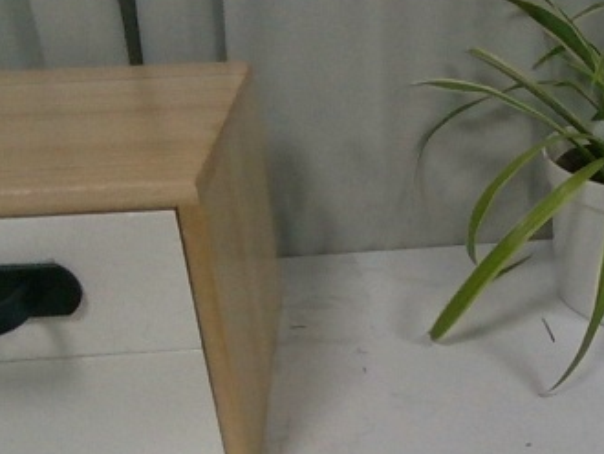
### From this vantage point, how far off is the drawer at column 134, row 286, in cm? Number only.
37.7

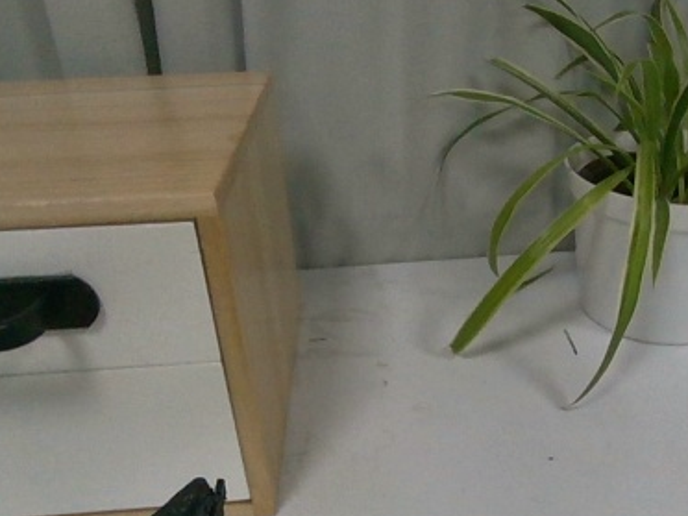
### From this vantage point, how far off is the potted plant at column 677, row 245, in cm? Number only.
52.4

